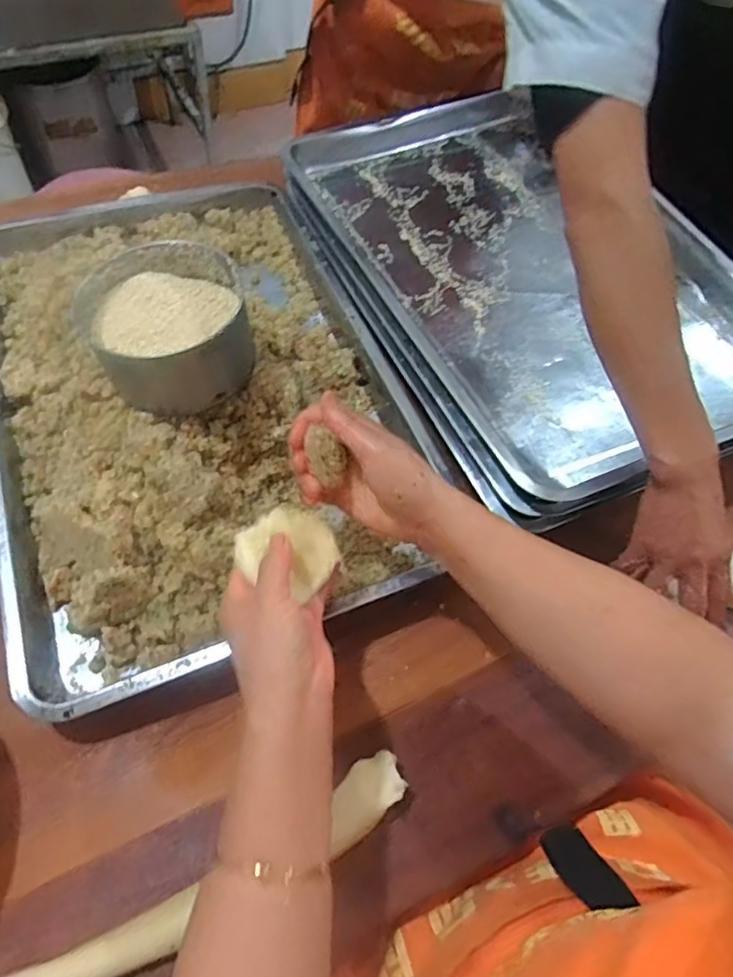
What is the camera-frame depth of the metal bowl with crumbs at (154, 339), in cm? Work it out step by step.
Edges: (77, 326), (251, 326)
Real span parallel to the image plane ≈ 15.4 cm
Apparent span = 251 − 77 = 174 px
Focal length ≈ 580 px
Depth = focal length × real span / apparent span = 580 × 15.4 / 174 = 51.3 cm
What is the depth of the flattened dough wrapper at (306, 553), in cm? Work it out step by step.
Edges: (233, 554), (341, 555)
Real span parallel to the image plane ≈ 7.9 cm
Apparent span = √((341 − 233)² + (555 − 554)²) = 108 px
Depth = focal length × real span / apparent span = 580 × 7.9 / 108 = 42.4 cm
